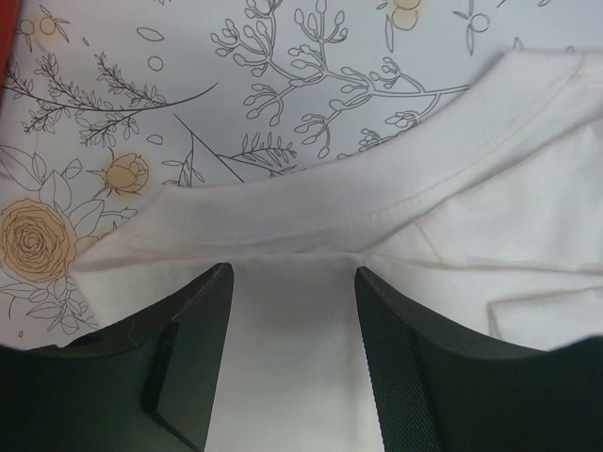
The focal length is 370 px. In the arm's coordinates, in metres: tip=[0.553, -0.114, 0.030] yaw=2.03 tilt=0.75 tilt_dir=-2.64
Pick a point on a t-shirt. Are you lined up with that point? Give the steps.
T-shirt: pixel (474, 211)
Spot straight below the gripper: (292, 267)
Offset right in the picture ≈ 0.074 m
Offset up in the picture ≈ 0.026 m
Picture right, in the arm's axes = (cos(yaw), sin(yaw)) = (cos(2.03), sin(2.03)) = (-0.443, 0.896)
Picture up, in the arm's axes = (-sin(yaw), cos(yaw)) = (-0.896, -0.443)
Move = offset right × picture right + offset up × picture up = 0.074 × (-0.443, 0.896) + 0.026 × (-0.896, -0.443) = (-0.056, 0.055) m
Target = tip + move = (0.553, -0.114) + (-0.056, 0.055) = (0.497, -0.059) m
Distance to move = √((-0.056)² + 0.055²) = 0.078 m
Lined up (within 0.02 m)? 0.078 ≥ 0.02, so no
